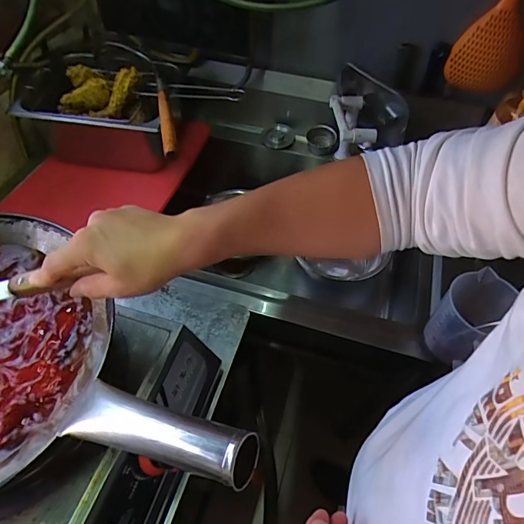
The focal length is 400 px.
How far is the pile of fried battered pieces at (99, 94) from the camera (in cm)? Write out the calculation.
Edge pixels: (65, 74), (141, 79)
Real size: about 16.3 cm
Apparent size = sqrt((141 - 65)^2 + (79 - 74)^2) = 76 px
Distance = focal length * real size / apparent size = 400 * 16.3 / 76 = 85.8 cm
